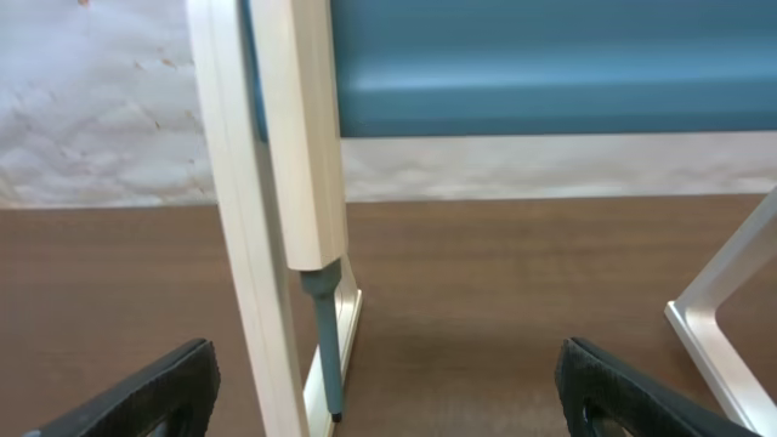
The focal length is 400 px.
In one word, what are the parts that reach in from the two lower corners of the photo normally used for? Grasping
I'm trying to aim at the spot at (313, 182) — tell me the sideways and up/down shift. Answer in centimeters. 2.7 centimetres left and 2.0 centimetres up
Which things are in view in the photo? In view are a pale upright item with a dark grey tip, pale metallic supports, a blue object, a brown surface, a whitish wrinkled background and two dark gripper fingers.
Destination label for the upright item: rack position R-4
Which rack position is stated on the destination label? Rack position R-4
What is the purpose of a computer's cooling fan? To prevent overheating
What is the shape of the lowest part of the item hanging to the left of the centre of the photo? It is a long, slender rod that is wider at the top.
